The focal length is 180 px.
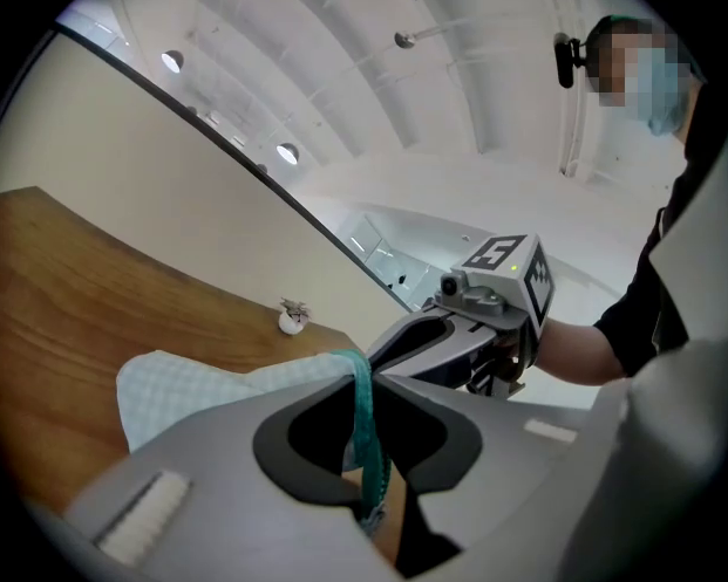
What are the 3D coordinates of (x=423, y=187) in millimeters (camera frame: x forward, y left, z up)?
(2380, -910, 1571)

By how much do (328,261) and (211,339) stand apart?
1.239 feet

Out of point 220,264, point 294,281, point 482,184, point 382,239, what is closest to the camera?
point 220,264

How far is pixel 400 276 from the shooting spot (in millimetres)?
4202

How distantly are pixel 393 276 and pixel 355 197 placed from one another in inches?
80.68

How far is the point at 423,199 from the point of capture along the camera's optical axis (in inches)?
90.86

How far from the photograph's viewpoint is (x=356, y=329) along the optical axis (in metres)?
0.789

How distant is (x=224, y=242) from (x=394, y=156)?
3.921m

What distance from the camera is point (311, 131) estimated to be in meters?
3.318

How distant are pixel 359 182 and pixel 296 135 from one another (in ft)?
7.215

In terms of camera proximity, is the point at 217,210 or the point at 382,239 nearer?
the point at 217,210

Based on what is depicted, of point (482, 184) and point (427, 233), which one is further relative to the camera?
point (427, 233)

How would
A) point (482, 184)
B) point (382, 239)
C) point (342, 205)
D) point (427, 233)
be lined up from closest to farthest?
point (482, 184) < point (342, 205) < point (427, 233) < point (382, 239)

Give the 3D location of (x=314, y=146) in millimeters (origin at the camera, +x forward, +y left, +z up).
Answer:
(3724, 1275, 3745)

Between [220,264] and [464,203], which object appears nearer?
[220,264]

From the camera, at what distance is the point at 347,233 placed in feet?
12.383

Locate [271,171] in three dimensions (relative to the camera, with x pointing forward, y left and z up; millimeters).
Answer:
(3678, 2360, 3053)

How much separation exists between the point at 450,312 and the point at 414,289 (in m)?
3.896

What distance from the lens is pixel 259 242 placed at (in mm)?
370

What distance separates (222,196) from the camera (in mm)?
271

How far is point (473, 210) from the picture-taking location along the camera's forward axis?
72.46 inches

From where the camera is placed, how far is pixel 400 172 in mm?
2776

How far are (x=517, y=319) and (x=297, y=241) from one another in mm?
461
